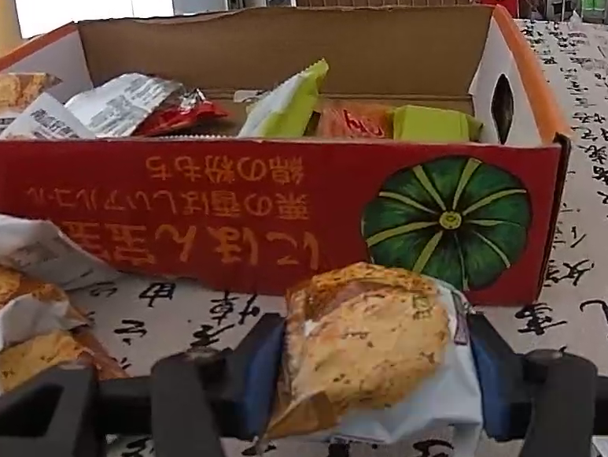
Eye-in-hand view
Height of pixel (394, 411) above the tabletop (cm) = 5.0
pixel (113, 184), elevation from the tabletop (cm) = 5.3
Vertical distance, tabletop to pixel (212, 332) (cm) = 0.0
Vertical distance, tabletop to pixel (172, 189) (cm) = 5.1
